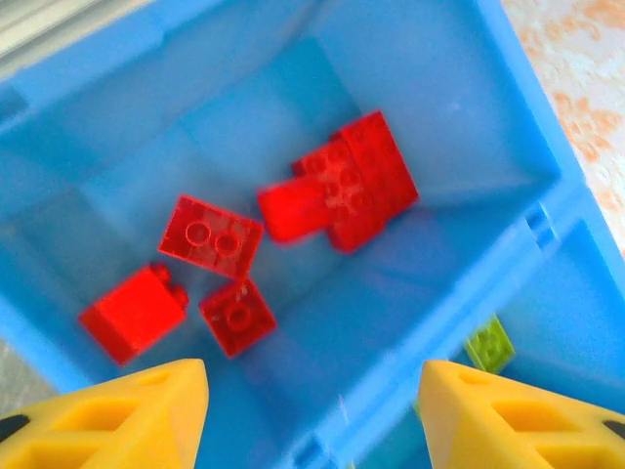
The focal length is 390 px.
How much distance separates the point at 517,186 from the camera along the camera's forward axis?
0.189 m

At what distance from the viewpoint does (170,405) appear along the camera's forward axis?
2.81 inches

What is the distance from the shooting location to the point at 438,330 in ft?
0.493

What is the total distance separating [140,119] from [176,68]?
3.7cm

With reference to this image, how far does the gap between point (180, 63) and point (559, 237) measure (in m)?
0.177

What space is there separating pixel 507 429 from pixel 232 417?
0.136 metres

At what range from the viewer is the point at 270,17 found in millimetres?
163

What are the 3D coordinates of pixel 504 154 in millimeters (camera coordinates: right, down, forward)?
(96, -39, 187)

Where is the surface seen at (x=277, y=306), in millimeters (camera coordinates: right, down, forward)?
(-18, 44, 237)

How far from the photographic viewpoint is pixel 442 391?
78mm

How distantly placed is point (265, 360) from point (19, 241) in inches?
5.41

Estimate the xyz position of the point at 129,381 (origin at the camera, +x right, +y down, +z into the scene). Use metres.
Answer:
(-0.036, 0.030, 0.077)

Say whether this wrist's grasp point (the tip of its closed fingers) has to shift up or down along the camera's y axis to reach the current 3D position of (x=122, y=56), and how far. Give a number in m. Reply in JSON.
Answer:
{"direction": "up", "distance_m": 0.087}

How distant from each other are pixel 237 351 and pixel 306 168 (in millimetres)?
111

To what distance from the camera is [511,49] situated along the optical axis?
0.522 ft

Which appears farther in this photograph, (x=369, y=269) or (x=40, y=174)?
(x=369, y=269)

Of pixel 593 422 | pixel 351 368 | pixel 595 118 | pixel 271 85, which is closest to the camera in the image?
pixel 593 422

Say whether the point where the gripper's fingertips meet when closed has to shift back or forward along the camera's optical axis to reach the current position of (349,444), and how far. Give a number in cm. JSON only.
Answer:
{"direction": "forward", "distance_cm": 4.4}

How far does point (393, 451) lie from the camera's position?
274 mm

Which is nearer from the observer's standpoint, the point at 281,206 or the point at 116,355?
the point at 116,355

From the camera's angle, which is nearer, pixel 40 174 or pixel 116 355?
pixel 40 174

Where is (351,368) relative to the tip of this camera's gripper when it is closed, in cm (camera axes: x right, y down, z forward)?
(1.6, 1.7, 5.5)

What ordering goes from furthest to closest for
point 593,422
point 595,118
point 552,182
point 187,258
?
1. point 595,118
2. point 187,258
3. point 552,182
4. point 593,422

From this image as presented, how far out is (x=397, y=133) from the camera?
23.7 centimetres

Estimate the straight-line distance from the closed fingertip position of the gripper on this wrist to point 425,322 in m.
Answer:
0.070

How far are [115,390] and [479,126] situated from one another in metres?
0.187

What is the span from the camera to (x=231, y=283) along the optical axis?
8.59 inches
